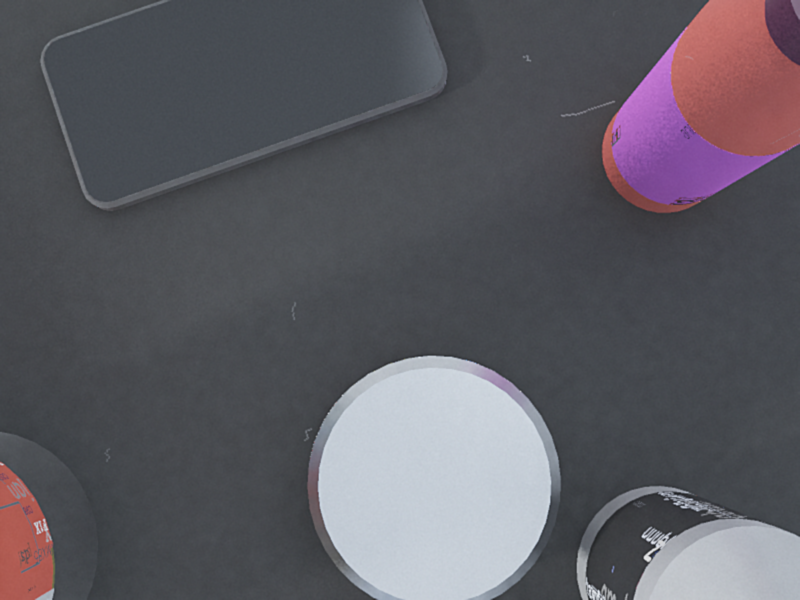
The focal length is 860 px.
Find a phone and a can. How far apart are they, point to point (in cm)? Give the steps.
Phone: pixel (229, 85), depth ≈ 32.5 cm
Can: pixel (434, 482), depth ≈ 28.5 cm
Offset in the image plane ≈ 16.0 cm
Depth offset = 32.5 - 28.5 = 4.0 cm
Total distance = √(offset in the image plane² + depth offset²) = √(16.0² + 4.0²) = 16.5 cm
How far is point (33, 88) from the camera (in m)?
0.33
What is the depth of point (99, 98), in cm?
32.4
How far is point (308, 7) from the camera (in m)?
0.33
